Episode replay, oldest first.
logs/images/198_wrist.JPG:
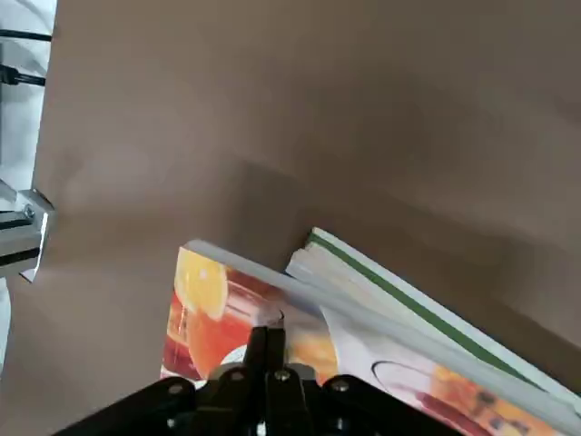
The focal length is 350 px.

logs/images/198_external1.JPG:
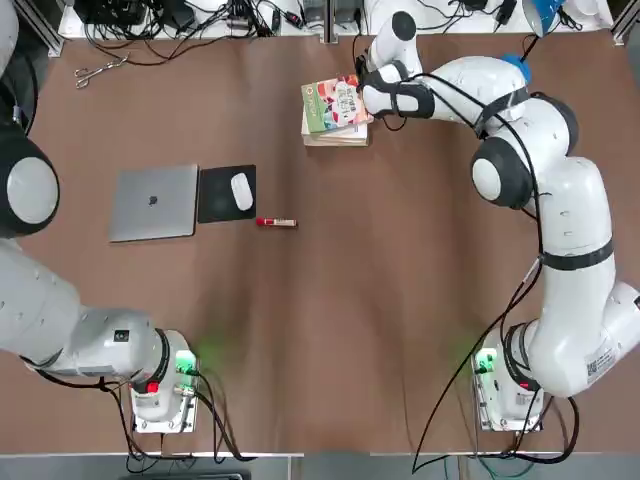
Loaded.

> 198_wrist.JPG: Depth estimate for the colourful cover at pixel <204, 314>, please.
162 mm
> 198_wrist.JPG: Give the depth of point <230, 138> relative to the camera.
213 mm
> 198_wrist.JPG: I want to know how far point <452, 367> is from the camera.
129 mm
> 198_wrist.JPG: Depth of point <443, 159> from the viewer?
168 mm
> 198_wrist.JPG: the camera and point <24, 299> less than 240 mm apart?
No
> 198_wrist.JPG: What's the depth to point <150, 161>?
243 mm
